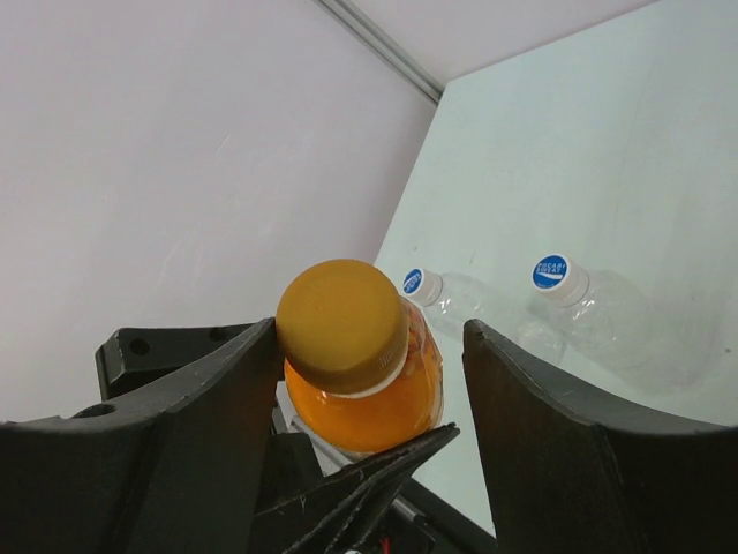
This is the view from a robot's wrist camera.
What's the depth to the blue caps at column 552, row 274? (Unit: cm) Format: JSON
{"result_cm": 29.4}
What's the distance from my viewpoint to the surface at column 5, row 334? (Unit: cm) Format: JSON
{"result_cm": 61.0}
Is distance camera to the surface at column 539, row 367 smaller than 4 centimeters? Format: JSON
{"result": false}
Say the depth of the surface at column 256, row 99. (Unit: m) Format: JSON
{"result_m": 0.765}
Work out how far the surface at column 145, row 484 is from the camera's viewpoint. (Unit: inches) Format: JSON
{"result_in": 2.5}
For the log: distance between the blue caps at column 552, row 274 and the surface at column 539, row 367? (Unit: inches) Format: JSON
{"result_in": 8.3}
